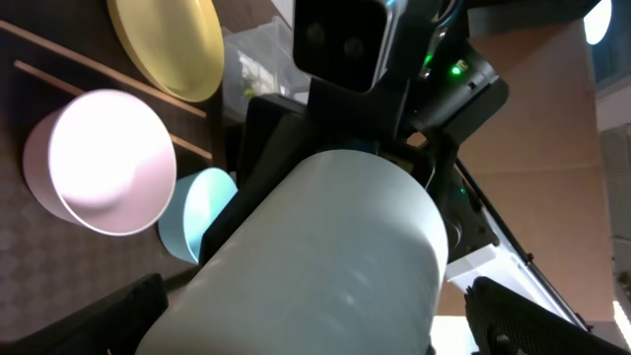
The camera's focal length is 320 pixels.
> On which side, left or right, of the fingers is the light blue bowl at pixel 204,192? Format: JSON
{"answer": "left"}
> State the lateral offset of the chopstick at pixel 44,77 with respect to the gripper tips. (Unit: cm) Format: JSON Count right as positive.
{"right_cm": -21.7}
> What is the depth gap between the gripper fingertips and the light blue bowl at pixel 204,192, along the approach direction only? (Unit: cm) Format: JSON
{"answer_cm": 29.2}
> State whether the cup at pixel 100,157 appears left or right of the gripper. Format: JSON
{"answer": "left"}
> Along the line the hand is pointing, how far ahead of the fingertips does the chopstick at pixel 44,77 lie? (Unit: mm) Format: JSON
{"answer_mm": 191}
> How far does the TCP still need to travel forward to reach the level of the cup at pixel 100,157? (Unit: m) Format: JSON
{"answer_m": 0.198}
